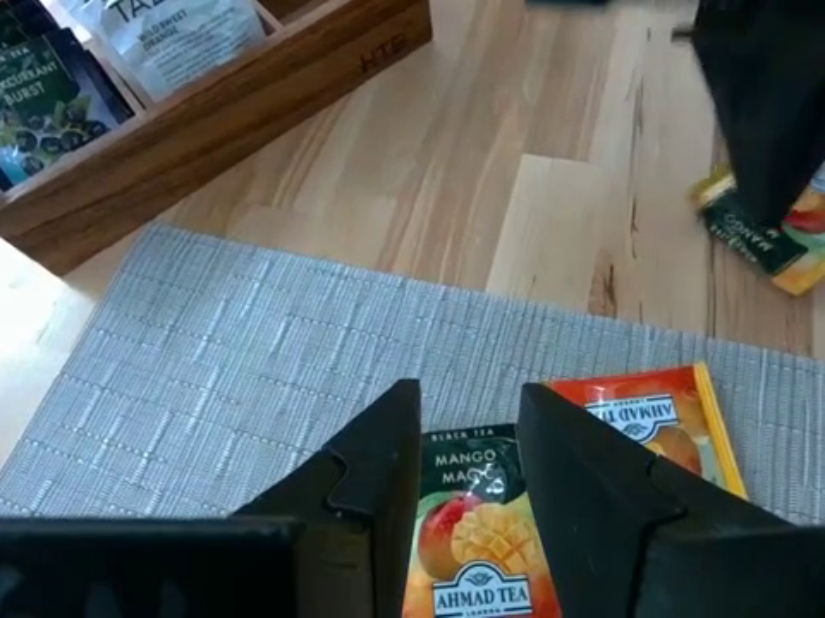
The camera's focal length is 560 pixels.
vertical distance from gripper axis to the orange-and-white mango sachet at 470,541 (tool frame)?
A) up: 9.0 cm
B) down: 9.0 cm
B
How much reach is still needed along the approach axis to get level with the orange-and-white mango sachet at 470,541?
A) 6.4 cm
B) 4.4 cm
A
